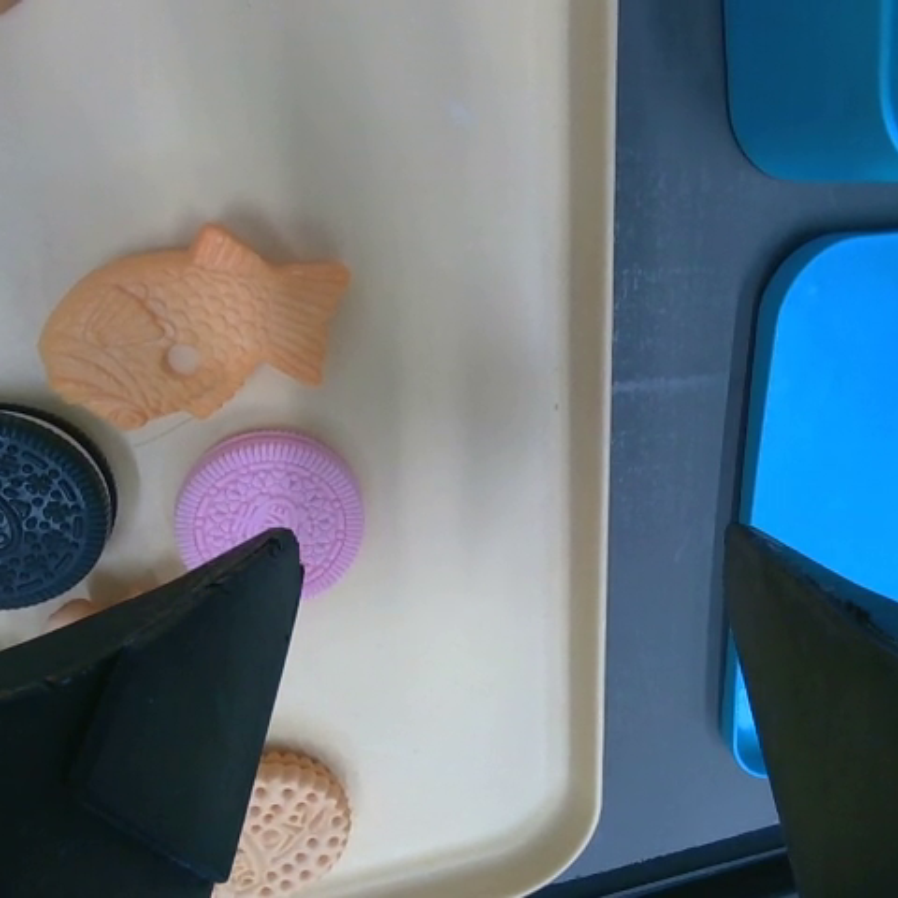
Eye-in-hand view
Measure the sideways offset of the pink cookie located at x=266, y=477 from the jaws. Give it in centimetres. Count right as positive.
-5.7
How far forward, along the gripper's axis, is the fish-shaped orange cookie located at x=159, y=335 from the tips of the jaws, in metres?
0.030
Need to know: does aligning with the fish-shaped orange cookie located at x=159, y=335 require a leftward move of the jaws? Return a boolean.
true
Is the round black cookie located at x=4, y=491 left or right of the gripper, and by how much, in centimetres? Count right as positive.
-10.6
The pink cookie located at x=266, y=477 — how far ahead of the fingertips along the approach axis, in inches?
1.0
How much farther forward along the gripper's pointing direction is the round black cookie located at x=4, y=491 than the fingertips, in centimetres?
0.9
